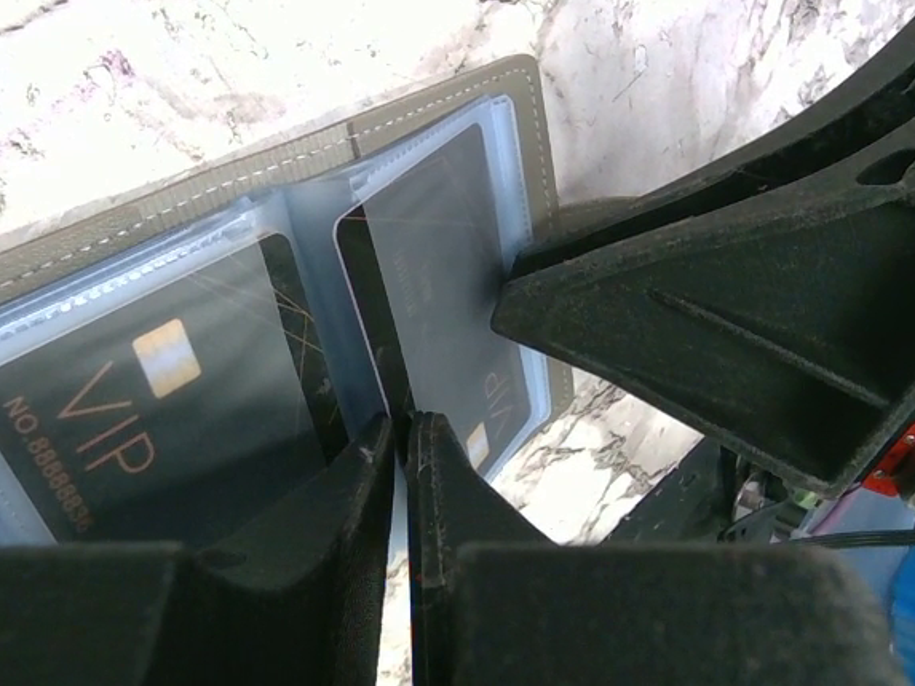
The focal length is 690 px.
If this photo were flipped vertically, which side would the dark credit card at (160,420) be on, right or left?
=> left
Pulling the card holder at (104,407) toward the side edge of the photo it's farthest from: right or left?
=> right
